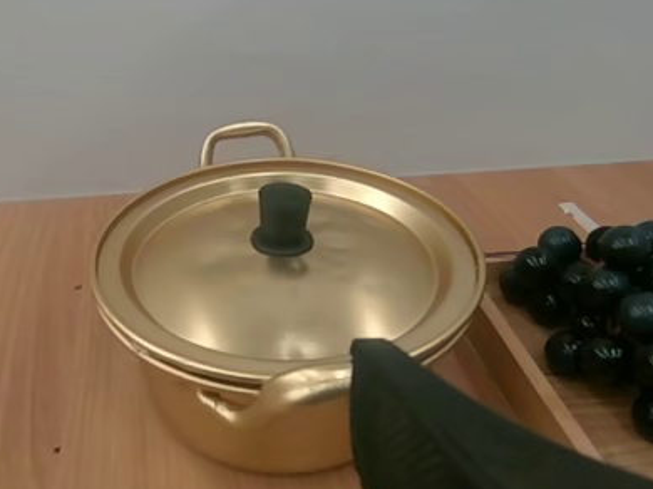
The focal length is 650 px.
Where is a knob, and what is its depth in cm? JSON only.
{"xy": [280, 220], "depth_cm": 27.5}
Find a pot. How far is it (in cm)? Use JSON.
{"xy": [263, 422], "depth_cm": 22.1}
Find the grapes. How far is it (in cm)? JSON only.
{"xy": [640, 322], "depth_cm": 27.7}
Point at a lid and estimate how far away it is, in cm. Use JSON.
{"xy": [280, 278], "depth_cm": 26.8}
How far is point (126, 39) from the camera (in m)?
0.44
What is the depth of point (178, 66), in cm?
45.3
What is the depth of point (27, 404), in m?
0.31
